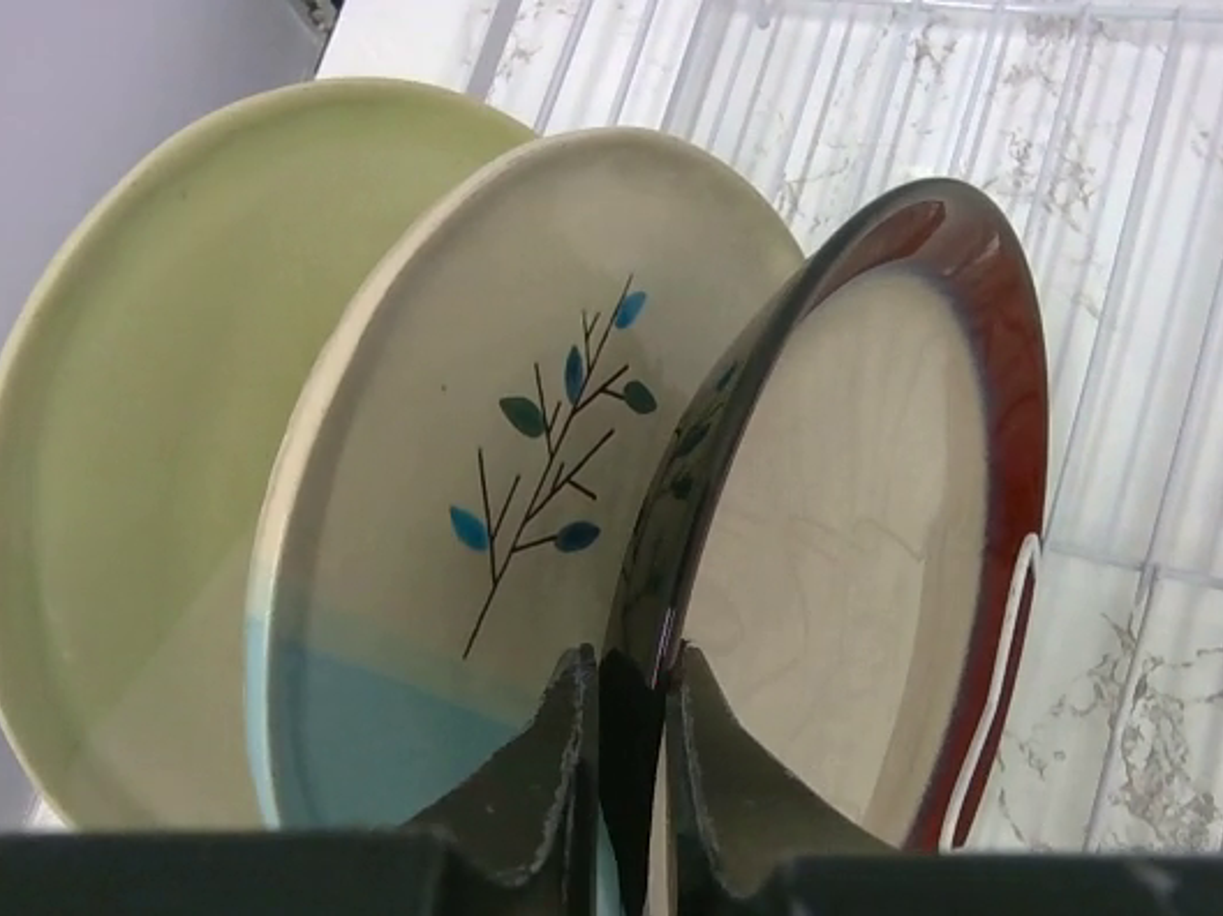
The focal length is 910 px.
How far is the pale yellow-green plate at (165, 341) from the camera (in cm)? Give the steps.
Actual size ≈ 15.6 cm
Opposite edges: (46, 797), (331, 81)
Size in the image = √((331 - 46)² + (797 - 81)²) = 771 px
Distance = focal length · actual size / size in the image = 910 · 15.6 / 771 = 18.4 cm
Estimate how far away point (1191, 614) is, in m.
0.28
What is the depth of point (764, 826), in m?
0.08
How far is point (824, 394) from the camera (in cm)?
19.2
